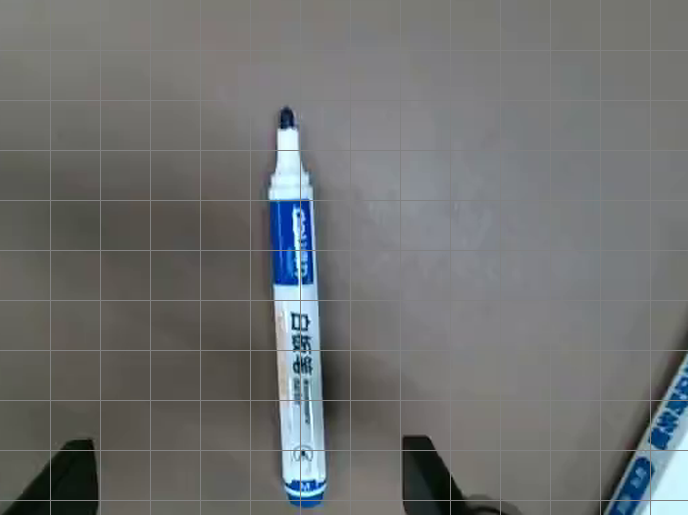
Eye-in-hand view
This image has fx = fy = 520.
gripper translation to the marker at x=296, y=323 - Right: 13 mm, up: 31 mm, forward: 21 mm.
